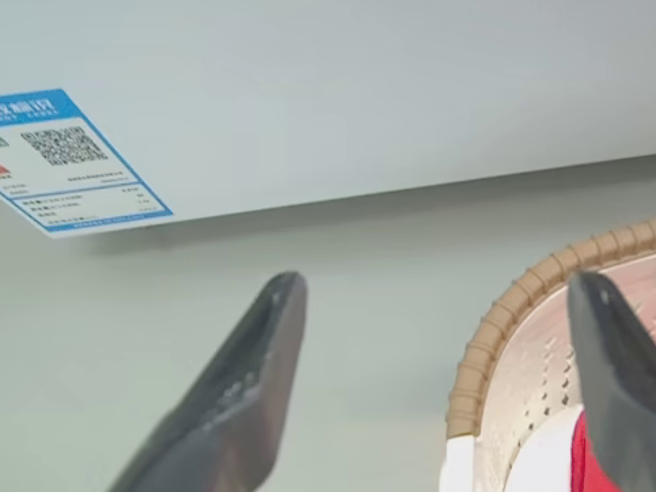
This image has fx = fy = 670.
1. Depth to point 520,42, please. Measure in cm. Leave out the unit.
20.8
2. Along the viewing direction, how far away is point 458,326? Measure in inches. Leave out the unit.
13.8
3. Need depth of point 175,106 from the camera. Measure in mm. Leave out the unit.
233
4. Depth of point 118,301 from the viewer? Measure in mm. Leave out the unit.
391
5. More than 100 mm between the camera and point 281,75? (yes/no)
Yes
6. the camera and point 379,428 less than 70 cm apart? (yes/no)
Yes
